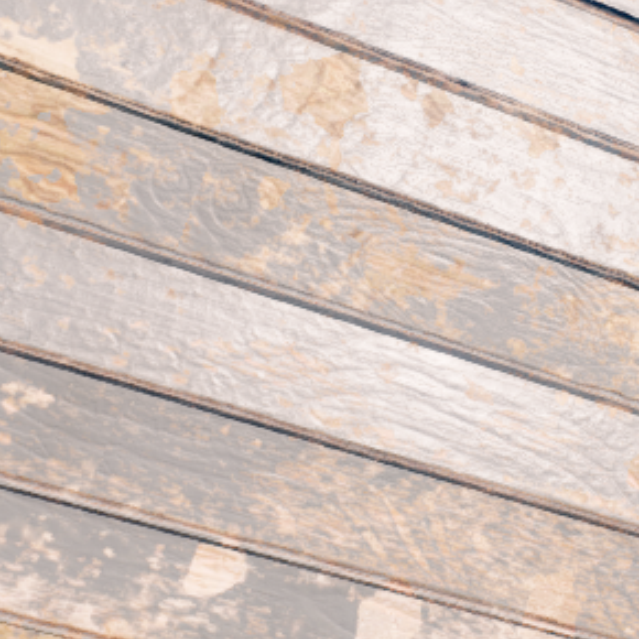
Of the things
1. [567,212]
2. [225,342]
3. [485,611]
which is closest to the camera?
[567,212]

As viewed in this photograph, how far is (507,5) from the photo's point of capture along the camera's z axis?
1.08 metres

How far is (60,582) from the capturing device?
1367 mm

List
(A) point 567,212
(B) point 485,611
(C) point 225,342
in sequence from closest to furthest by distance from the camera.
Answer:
(A) point 567,212
(C) point 225,342
(B) point 485,611

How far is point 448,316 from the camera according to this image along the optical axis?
3.99ft

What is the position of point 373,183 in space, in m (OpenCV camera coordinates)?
(0.09, -0.23, 1.16)

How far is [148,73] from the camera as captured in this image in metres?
1.13

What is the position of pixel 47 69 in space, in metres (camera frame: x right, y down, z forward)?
(-0.42, -0.40, 1.14)

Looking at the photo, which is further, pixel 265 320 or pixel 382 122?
pixel 265 320

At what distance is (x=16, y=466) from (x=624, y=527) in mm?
1033

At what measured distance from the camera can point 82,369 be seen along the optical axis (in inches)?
49.7

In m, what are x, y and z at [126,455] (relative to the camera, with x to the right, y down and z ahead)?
(-0.30, 0.20, 1.31)

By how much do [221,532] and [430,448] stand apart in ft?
1.22

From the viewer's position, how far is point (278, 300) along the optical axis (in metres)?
1.24

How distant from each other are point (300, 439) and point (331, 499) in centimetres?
12

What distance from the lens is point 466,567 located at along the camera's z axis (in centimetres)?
134

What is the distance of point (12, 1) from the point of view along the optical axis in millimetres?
1120

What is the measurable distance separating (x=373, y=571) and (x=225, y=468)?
31cm

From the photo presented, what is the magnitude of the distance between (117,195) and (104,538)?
22.5 inches

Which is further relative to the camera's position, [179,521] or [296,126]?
[179,521]

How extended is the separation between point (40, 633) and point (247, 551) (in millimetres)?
356

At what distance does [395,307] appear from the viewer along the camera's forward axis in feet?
3.99
